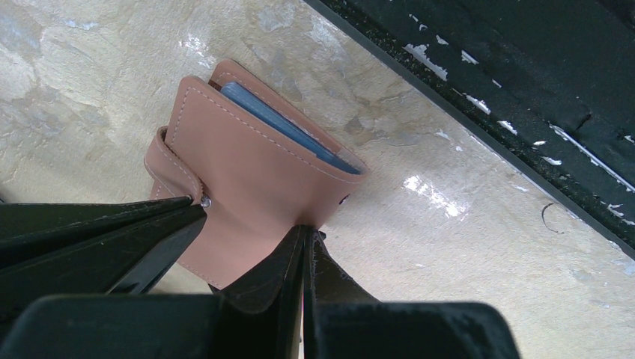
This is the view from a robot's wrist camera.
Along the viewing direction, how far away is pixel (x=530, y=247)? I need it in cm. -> Somewhere near 13.9 centimetres.
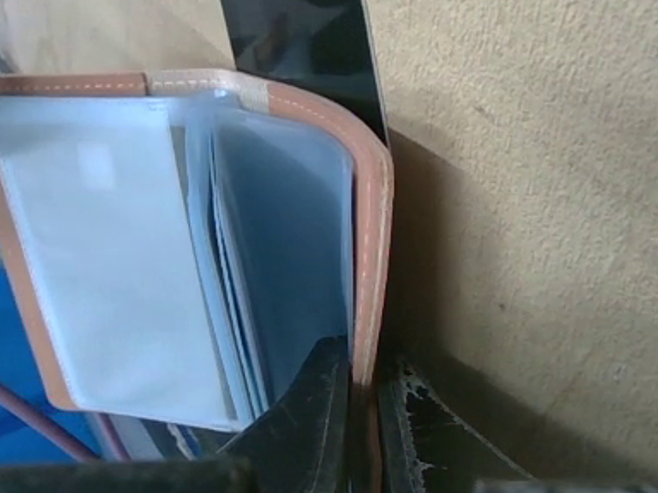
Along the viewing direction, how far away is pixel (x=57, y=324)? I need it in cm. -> Somewhere near 20.7 centimetres.
